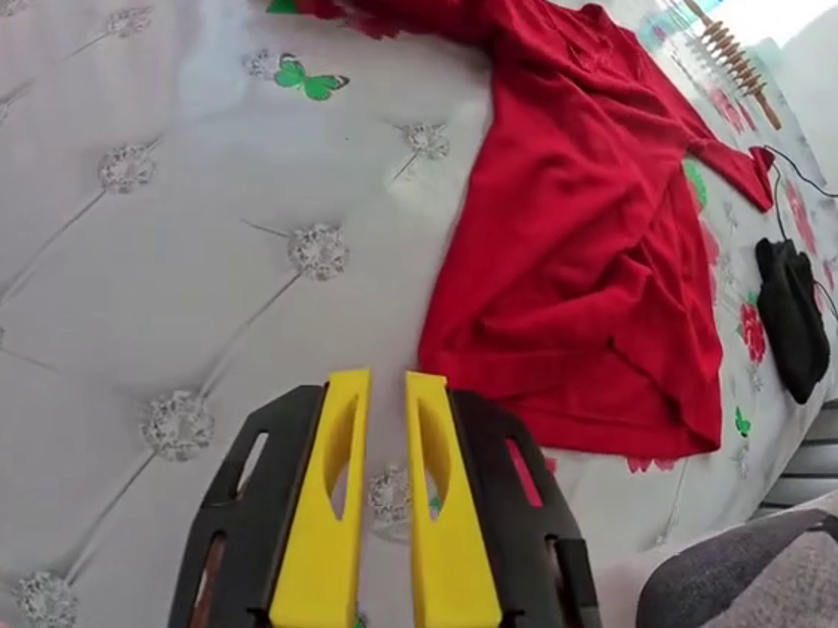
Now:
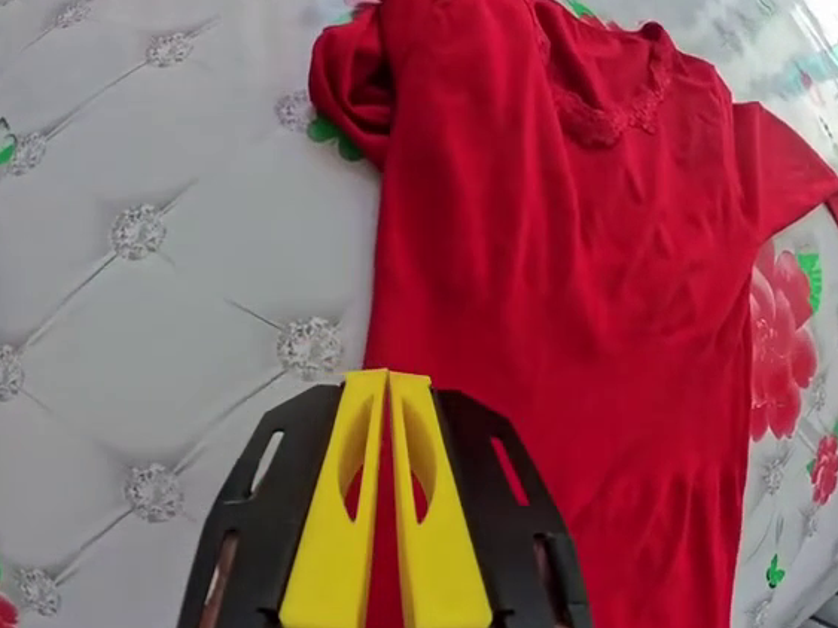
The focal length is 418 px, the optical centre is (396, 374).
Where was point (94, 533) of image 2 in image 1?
[110, 499]
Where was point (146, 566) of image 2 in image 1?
[181, 521]
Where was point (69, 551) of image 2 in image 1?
[79, 533]
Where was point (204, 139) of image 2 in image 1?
[180, 89]
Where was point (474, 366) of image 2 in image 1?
[462, 251]
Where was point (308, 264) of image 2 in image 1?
[301, 181]
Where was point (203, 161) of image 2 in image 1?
[183, 106]
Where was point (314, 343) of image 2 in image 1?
[322, 246]
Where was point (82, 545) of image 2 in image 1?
[96, 519]
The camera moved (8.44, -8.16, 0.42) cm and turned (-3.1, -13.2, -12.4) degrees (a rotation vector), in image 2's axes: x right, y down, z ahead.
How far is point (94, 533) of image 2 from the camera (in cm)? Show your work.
Match in image 1: (110, 499)
Lens distortion: too large to triangulate
Depth ≈ 23.1 cm
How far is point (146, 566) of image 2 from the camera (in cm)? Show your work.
Match in image 1: (181, 521)
Lens distortion: too large to triangulate
Depth ≈ 23.7 cm
